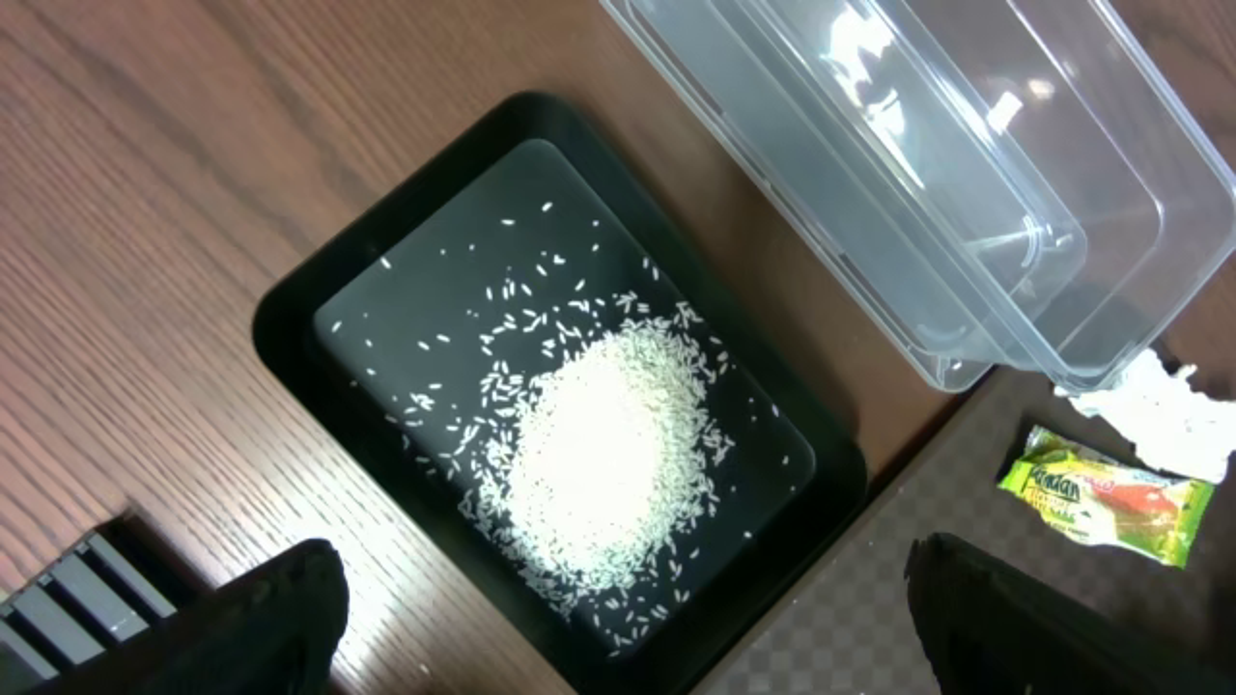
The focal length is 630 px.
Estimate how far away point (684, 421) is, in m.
0.347
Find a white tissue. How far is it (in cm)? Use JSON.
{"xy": [1179, 425], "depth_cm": 38.1}
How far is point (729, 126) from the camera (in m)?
0.353
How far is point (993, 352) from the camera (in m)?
0.307
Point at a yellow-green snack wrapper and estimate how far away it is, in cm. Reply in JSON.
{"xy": [1113, 504], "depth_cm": 37.8}
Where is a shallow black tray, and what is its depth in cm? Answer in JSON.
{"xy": [530, 157], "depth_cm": 33.6}
